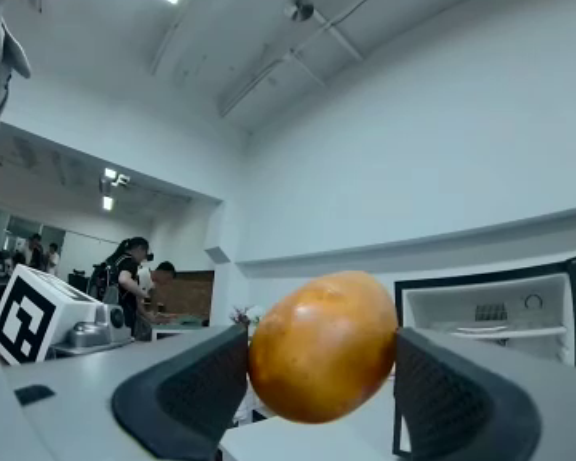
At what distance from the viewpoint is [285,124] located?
8.021 feet

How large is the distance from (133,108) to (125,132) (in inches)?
12.08

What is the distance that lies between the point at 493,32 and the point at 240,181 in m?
2.73

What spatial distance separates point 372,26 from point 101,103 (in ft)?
8.54

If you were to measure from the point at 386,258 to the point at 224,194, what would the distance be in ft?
6.29

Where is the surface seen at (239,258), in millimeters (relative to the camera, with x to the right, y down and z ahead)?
(-517, 297, 2547)

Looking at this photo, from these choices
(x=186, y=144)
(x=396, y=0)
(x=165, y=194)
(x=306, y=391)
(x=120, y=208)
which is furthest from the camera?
(x=120, y=208)

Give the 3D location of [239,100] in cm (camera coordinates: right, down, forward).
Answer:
(-57.4, -145.6, 249.4)

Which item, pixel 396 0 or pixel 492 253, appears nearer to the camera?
pixel 492 253

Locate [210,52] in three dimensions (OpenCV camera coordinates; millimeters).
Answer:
(-861, -1855, 2135)

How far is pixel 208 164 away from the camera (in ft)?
8.61

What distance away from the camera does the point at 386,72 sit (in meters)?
1.50

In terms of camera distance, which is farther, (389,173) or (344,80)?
(344,80)

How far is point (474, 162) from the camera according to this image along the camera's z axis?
3.153ft

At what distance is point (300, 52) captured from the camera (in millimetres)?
1774

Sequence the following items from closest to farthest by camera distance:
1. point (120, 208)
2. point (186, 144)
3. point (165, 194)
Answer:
point (186, 144) → point (165, 194) → point (120, 208)

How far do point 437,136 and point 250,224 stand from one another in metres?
1.91

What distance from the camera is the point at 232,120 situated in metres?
2.89

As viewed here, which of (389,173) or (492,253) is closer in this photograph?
(492,253)

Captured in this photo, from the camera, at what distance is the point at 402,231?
1228 mm

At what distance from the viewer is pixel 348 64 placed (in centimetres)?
186.1

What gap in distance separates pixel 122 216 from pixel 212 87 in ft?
17.87

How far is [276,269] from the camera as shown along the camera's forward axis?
2.24m
